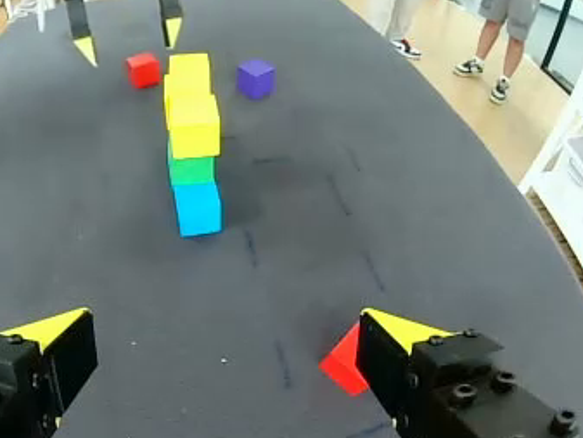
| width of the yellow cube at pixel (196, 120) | 30 mm |
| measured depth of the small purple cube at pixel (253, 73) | 376 mm |
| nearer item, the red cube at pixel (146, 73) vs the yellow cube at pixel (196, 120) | The yellow cube |
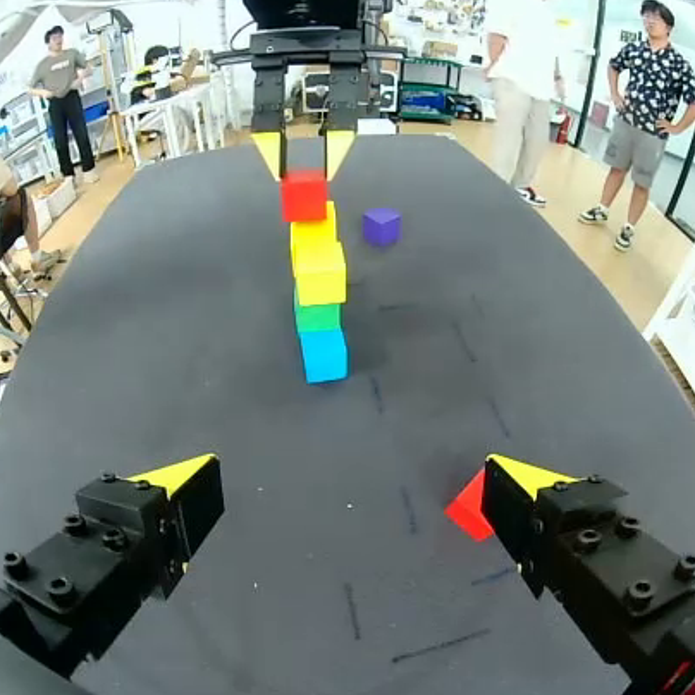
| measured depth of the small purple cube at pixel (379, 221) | 376 mm |
